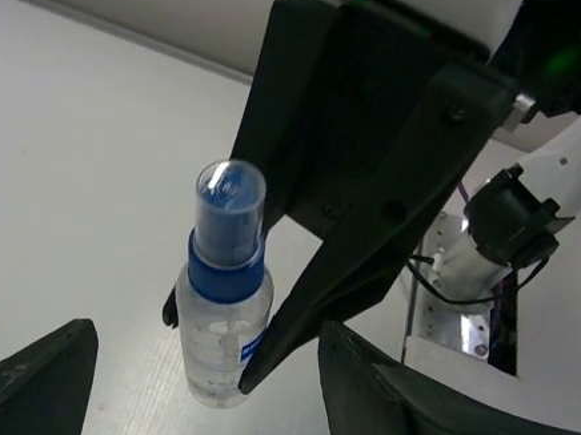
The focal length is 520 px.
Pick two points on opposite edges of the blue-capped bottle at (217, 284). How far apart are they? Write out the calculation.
True span ≈ 3.1 cm
Edges: (176, 284), (272, 284)
Span in pixels = 272 - 176 = 96 px
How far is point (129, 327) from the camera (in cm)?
50.7
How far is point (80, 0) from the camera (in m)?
0.84
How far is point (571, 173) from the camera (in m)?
0.44
